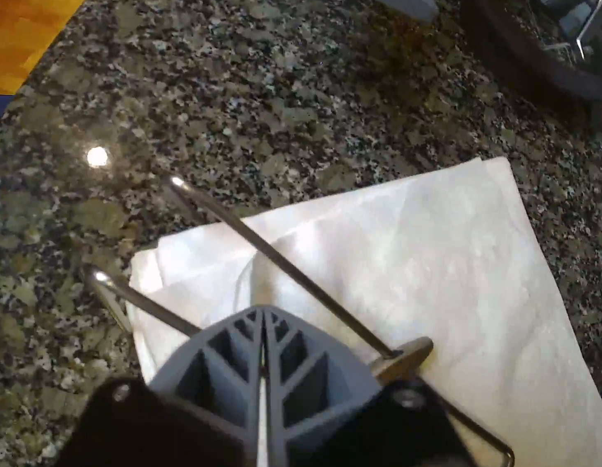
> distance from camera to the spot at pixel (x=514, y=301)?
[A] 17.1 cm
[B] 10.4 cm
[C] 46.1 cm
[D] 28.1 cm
A
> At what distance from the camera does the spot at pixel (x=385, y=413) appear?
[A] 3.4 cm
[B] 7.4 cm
B
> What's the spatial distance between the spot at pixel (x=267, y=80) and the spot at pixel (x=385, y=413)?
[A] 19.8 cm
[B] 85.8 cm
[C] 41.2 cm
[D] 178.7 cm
A
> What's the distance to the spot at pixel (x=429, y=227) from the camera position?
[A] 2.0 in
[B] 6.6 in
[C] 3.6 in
B
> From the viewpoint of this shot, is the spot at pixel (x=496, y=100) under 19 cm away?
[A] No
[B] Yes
A
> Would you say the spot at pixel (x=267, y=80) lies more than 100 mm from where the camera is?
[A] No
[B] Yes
B
